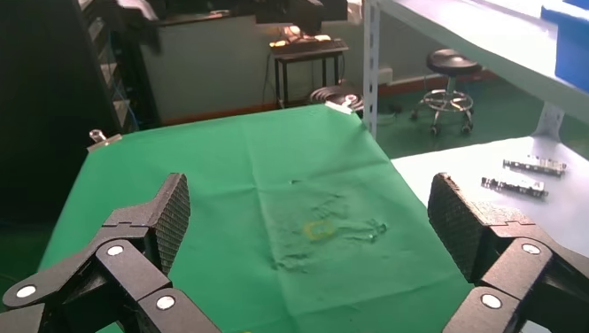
Q: Next, the distance between the spot at (143,65) and the spot at (303,158). I need it in meters.
A: 1.65 m
Q: Next, the distance between the spot at (461,114) and the spot at (171,214). I need it in meters.
A: 2.52 m
Q: Next, the distance between the spot at (278,104) and the spot at (202,79). I need it in meters.
A: 0.49 m
